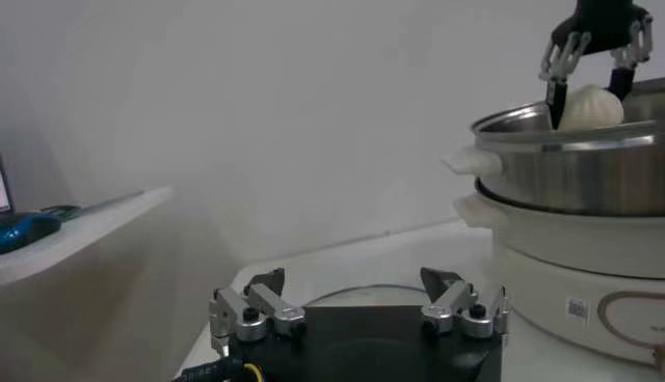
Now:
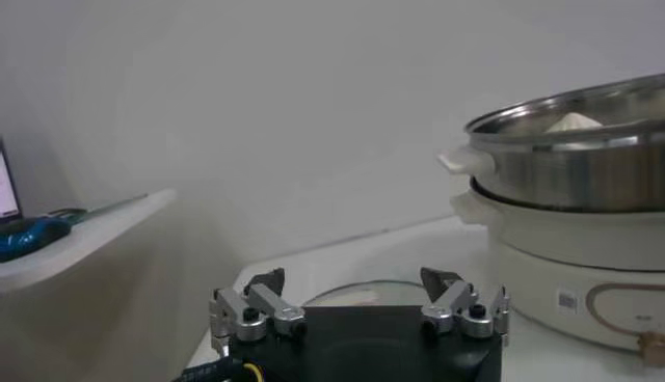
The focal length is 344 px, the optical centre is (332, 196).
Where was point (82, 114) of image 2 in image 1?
[79, 110]
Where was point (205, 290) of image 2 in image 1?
[203, 290]
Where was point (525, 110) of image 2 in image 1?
[534, 111]
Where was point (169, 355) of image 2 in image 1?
[164, 357]
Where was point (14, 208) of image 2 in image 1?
[5, 204]
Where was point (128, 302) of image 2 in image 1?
[123, 302]
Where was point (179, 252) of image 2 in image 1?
[175, 252]
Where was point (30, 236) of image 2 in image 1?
[16, 231]
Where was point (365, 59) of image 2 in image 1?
[368, 58]
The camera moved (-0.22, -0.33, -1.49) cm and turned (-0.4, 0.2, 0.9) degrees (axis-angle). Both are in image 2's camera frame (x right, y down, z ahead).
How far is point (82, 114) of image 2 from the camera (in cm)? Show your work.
Same point in image 1: (79, 110)
Lens distortion: small
Without the rotation = (79, 110) rotated by (0.4, -0.2, -0.9) degrees = (75, 111)
Disparity in x = 75 − 82 = -7 px, too small to triangulate
Estimated depth ≈ 70.0 cm
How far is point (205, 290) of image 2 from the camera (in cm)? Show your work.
Same point in image 1: (203, 290)
Lens distortion: small
Without the rotation = (203, 290) rotated by (0.4, -0.2, -0.9) degrees = (203, 290)
Disparity in x = 203 − 205 = -2 px, too small to triangulate
Estimated depth ≈ 80.2 cm
